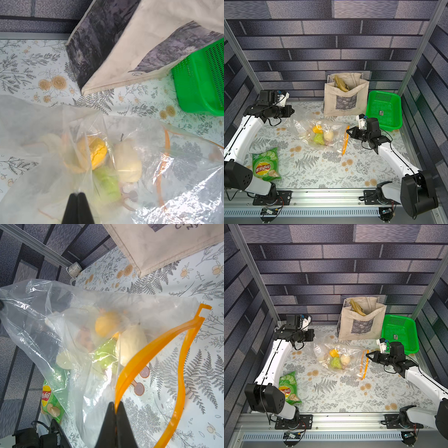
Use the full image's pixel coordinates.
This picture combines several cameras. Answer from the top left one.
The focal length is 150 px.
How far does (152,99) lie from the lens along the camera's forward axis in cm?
55.4

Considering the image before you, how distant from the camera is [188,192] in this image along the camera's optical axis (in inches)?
12.05

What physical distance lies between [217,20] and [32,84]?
14.63 inches

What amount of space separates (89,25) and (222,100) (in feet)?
1.932

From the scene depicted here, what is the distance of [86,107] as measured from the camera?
414mm

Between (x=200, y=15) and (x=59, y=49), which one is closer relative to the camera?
(x=200, y=15)

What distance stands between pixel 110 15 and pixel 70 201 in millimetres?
363

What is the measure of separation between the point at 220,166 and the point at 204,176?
0.120ft

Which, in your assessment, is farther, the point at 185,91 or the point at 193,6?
the point at 185,91

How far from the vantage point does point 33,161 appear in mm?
303

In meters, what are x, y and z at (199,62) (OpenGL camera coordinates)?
(0.347, 0.192, -0.743)

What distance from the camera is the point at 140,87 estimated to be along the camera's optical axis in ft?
1.786

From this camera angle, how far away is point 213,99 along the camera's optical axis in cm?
70.8

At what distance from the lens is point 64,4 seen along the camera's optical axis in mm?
394

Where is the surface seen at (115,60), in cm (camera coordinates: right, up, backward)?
(0.3, 10.3, -33.7)

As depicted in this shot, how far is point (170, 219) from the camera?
0.952 feet

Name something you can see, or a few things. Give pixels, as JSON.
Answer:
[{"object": "orange fruit", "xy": [99, 153]}]

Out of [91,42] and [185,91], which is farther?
[185,91]
